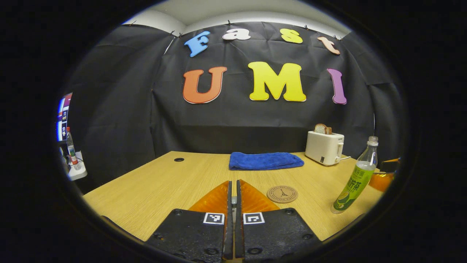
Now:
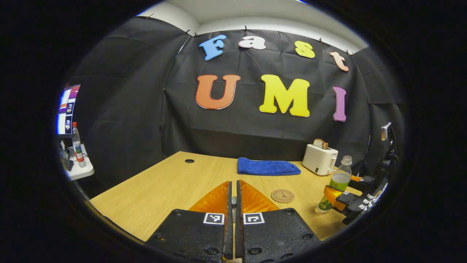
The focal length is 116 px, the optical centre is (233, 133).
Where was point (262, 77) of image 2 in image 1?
[249, 65]
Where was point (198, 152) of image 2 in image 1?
[190, 151]
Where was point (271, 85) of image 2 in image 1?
[260, 71]
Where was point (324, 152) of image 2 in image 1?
[328, 137]
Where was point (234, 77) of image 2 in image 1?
[220, 69]
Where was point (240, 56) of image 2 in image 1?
[225, 48]
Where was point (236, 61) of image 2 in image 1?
[222, 53]
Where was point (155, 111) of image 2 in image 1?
[145, 112]
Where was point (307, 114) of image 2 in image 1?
[303, 99]
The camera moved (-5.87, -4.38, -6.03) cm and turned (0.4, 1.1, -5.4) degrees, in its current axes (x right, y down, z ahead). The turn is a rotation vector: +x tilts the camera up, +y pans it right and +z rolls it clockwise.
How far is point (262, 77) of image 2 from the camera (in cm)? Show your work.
Match in image 1: (249, 65)
Lens distortion: too large to triangulate
Estimated depth ≈ 67.0 cm
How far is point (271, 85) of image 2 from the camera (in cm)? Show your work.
Match in image 1: (260, 71)
Lens distortion: too large to triangulate
Estimated depth ≈ 66.1 cm
